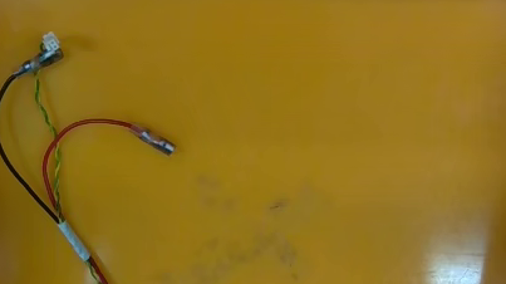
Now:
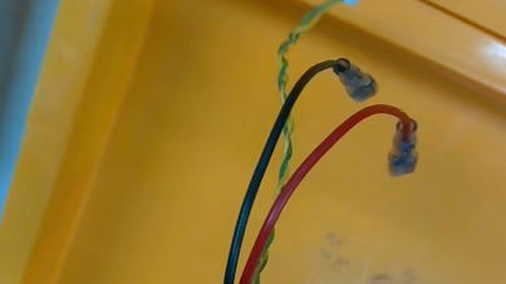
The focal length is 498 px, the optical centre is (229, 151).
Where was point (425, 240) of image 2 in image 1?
[302, 148]
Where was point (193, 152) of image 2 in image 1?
[29, 147]
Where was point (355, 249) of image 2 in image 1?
[236, 184]
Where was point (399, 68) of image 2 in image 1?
out of view
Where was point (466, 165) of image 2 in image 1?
[301, 49]
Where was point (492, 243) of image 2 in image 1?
[378, 123]
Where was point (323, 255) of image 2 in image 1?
[207, 203]
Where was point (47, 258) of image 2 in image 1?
out of view
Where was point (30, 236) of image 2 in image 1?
out of view
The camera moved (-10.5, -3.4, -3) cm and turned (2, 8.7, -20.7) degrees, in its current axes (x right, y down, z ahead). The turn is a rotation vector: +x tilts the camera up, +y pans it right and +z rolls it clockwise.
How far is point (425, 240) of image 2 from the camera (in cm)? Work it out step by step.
Match in image 1: (302, 148)
Lens distortion: small
Without the rotation = (302, 148) rotated by (-2, -8.7, 20.7) degrees = (221, 177)
Shift in x = 221 - 425 = -204 px
Pixels from centre = 221 - 229 = -8 px
Depth = (focal length * move right - pixels from centre * move ahead) / shift = (498 * (-10.5) - (-8) * (-3)) / (-204) = (-5229 - 24) / (-204) = -5253 / (-204) = 25.8 cm
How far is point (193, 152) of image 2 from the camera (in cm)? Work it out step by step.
Match in image 1: (29, 147)
Lens distortion: small
Without the rotation = (29, 147) rotated by (-2, -8.7, 20.7) degrees = (-50, 75)
Shift in x = -50 - 193 = -243 px
Pixels from centre = -50 - 229 = -279 px
Depth = (focal length * move right - pixels from centre * move ahead) / shift = (498 * (-10.5) - (-279) * (-3)) / (-243) = (-5229 - 837) / (-243) = -6066 / (-243) = 25.0 cm
